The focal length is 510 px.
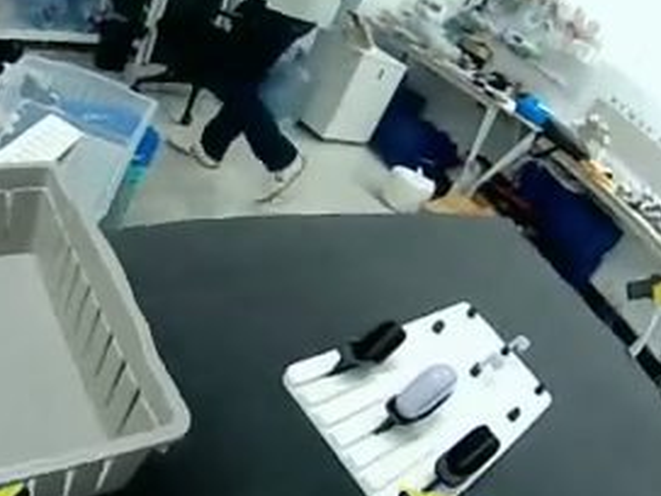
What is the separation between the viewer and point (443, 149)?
10.404 ft

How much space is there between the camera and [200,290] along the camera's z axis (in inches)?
16.65

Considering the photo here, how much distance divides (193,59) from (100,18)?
684 millimetres

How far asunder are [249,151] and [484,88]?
1.553 m

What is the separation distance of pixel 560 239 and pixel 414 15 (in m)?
1.852

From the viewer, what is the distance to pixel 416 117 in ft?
11.063

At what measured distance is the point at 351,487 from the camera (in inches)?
13.04

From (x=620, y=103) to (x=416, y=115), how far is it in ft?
4.708

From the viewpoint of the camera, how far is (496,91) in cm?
307.4

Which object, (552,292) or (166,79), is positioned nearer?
(552,292)

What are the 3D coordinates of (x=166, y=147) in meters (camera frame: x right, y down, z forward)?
(-0.744, -0.482, 2.271)

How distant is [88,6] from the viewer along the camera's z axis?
8.642 ft

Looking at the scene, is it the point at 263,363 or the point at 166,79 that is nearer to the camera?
the point at 263,363

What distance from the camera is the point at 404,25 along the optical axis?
3495mm

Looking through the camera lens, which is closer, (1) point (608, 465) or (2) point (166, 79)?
(1) point (608, 465)

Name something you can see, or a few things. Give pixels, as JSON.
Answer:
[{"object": "board", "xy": [475, 424]}]

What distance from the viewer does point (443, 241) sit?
735 mm

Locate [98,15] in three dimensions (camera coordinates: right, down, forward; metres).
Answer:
(-1.332, -1.475, 2.691)
